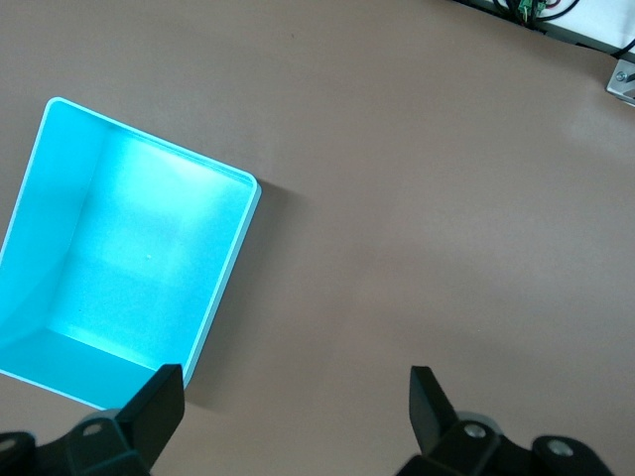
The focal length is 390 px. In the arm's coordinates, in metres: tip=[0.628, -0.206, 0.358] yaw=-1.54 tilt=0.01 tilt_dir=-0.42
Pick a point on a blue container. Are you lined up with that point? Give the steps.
Blue container: at (129, 225)
Going straight down, the gripper lands at: (312, 266)
Gap right in the image ≈ -0.247 m
Gap up in the image ≈ 0.063 m
Image right, in the arm's axes = (cos(yaw), sin(yaw)) = (cos(-1.54), sin(-1.54)) = (0.031, -1.000)
Image up, in the arm's axes = (-sin(yaw), cos(yaw)) = (1.000, 0.031)
Move = gap right · image right + gap up · image up = -0.247 · (0.031, -1.000) + 0.063 · (1.000, 0.031) = (0.055, 0.249) m
Goal = tip + move = (0.628, -0.206) + (0.055, 0.249) = (0.683, 0.043) m
Distance to move = √(0.055² + 0.249²) = 0.255 m
Lined up (within 0.02 m)? 0.255 ≥ 0.02, so no
